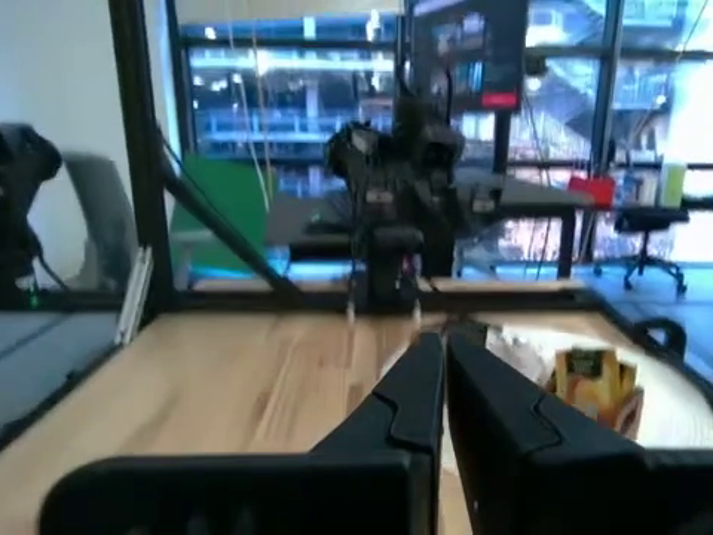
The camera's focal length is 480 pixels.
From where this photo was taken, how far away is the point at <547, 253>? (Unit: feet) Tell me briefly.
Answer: Somewhere near 11.5ft.
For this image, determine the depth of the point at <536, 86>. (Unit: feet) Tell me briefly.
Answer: Somewhere near 11.3ft.
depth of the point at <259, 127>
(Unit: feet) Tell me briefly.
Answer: Depth: 12.1ft.
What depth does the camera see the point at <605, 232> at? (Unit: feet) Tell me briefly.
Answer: Approximately 11.2ft.
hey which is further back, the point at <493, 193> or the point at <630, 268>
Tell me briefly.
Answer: The point at <630, 268> lies farther out.
